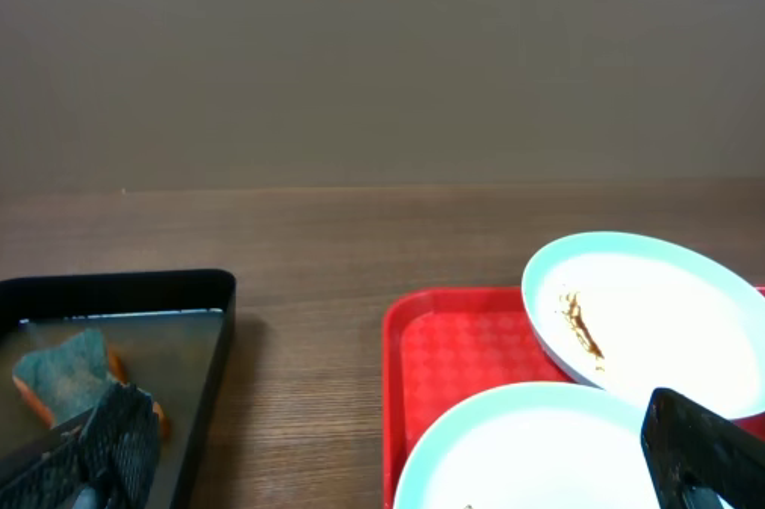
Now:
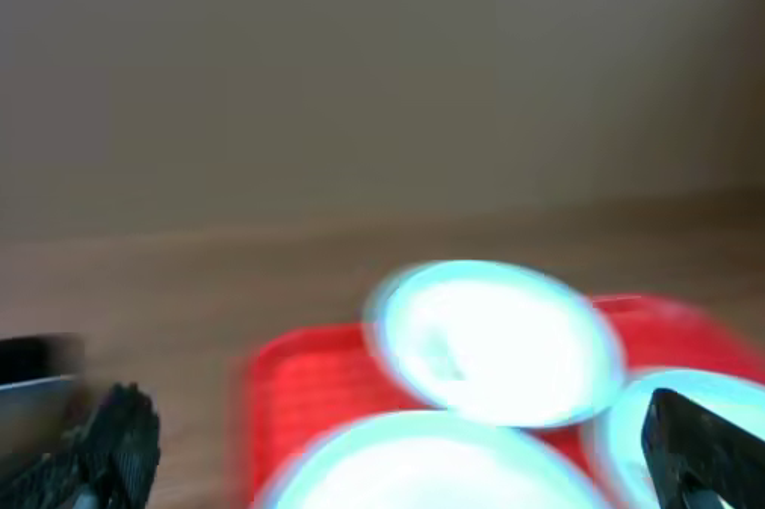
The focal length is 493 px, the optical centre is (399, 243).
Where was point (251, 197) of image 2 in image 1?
[386, 154]
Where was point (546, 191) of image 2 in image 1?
[707, 162]
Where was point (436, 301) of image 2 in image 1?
[577, 272]
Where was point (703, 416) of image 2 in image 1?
on the gripper
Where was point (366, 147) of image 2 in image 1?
[506, 106]
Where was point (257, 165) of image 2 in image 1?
[394, 122]
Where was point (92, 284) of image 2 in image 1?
[240, 229]
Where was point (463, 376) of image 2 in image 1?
[602, 353]
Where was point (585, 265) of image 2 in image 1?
[755, 247]
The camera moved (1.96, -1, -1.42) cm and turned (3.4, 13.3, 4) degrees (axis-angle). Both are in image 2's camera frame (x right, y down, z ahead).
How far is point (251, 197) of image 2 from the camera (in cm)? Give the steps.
Same point in image 1: (386, 154)
Lens distortion: small
Without the rotation = (386, 154) rotated by (-3.4, -13.3, -4) degrees = (264, 187)
Disparity in x = 264 - 251 = 13 px
Pixels from centre = 264 - 399 = -135 px
Depth = (focal length · move right - pixels from centre · move ahead) / disparity = (493 · 1.96 - (-135) · (-1.42)) / 13 = (966.28 - 191.7) / 13 = 774.58 / 13 = 59.6 cm
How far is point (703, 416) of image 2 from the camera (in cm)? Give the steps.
Same point in image 1: it moves with the camera, so can't triangulate
Estimated depth ≈ 7.8 cm
